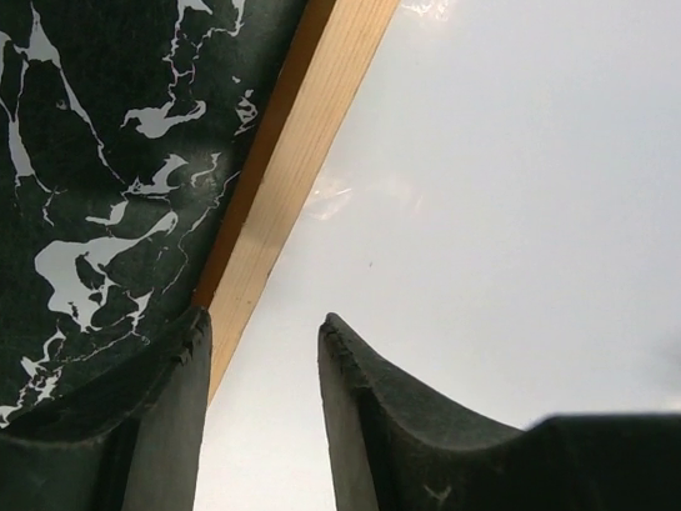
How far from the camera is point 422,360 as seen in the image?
24.3cm

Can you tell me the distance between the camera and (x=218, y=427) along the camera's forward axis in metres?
0.233

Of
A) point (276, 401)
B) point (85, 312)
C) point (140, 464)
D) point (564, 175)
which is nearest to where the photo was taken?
point (140, 464)

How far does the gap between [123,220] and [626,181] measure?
17.9cm

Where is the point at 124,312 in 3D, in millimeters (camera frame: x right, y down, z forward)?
(-77, 20, 184)

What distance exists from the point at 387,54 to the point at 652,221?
0.452 feet

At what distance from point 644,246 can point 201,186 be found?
0.181m

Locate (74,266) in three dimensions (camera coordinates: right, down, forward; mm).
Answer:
(-87, 4, 167)

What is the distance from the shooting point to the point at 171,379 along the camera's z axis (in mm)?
90

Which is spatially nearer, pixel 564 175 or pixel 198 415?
pixel 198 415

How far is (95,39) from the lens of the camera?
0.130m

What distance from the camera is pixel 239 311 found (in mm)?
180

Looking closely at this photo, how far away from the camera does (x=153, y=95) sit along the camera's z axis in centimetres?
14.3

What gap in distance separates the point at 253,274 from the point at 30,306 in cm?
7.7

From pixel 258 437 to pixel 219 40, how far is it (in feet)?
0.581

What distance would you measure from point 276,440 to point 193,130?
0.159 m

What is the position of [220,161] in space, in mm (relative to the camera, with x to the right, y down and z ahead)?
(-37, -28, 161)

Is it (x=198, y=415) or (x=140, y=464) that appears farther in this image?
(x=198, y=415)

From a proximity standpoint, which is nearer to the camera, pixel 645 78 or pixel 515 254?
pixel 645 78

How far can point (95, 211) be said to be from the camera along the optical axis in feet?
0.519

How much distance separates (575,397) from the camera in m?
0.292

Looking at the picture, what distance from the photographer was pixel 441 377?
25.4cm

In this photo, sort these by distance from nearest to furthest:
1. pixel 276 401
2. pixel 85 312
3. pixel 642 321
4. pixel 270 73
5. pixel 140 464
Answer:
pixel 140 464
pixel 270 73
pixel 85 312
pixel 276 401
pixel 642 321
